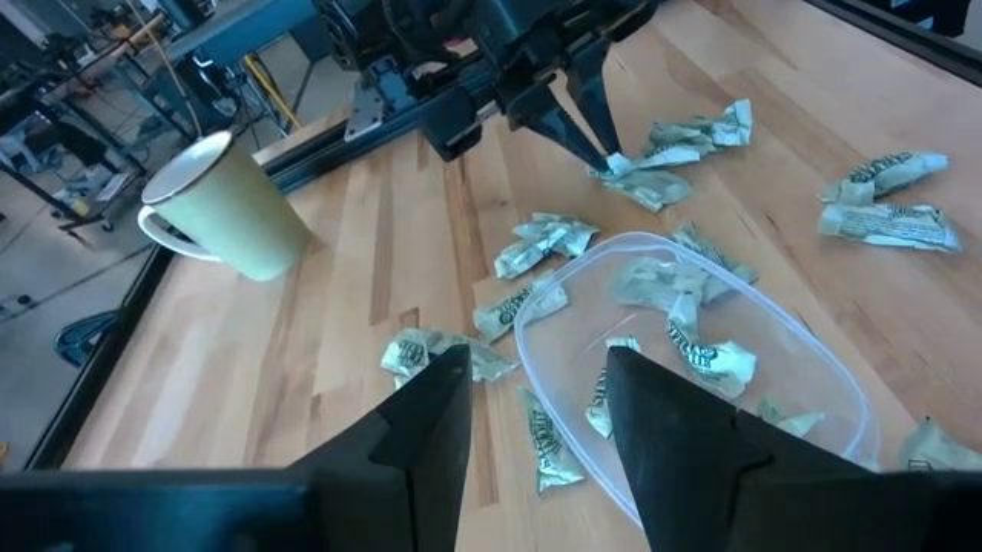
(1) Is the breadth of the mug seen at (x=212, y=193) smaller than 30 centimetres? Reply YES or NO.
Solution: YES
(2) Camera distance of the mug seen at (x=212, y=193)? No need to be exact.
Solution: 0.41 metres
